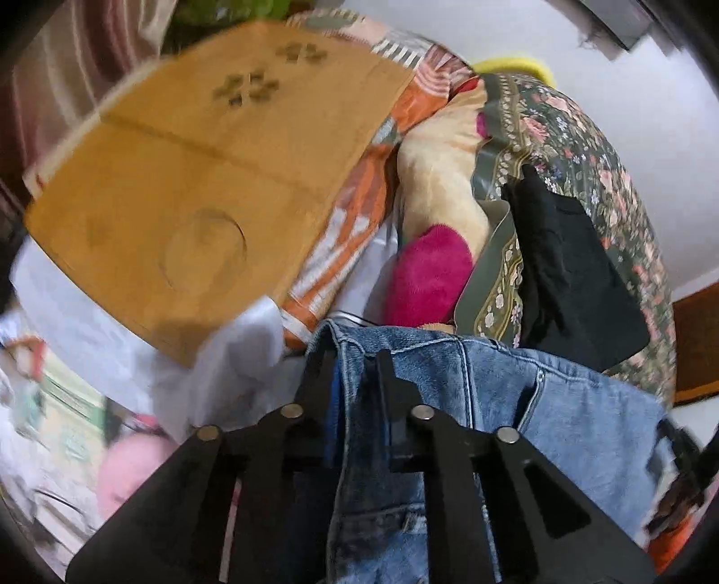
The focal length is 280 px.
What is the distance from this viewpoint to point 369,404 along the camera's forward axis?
0.105 meters

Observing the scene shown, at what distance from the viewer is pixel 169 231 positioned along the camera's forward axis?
0.173 m

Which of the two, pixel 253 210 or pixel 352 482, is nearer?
pixel 352 482

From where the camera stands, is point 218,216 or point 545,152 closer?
point 218,216

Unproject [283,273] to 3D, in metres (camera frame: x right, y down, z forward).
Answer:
(-0.055, -0.011, 0.194)

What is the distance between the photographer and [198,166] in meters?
0.193

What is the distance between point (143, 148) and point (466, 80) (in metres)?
0.625

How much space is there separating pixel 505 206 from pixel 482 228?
49 mm

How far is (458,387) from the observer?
120 millimetres

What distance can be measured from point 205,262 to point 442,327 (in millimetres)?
168

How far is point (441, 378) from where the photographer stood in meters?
0.122

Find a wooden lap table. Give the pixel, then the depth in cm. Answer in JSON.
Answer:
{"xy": [202, 157], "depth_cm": 19.6}

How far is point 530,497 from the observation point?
1.61 inches

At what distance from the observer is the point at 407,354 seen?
12.7 cm

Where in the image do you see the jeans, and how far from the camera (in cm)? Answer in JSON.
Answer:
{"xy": [562, 404], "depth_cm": 13.8}

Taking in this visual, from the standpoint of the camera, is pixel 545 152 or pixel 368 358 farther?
pixel 545 152

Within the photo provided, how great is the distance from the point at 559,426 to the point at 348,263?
0.221 metres

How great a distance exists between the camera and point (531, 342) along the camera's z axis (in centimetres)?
20.0

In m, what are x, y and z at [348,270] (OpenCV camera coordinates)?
(-0.011, -0.018, 0.248)
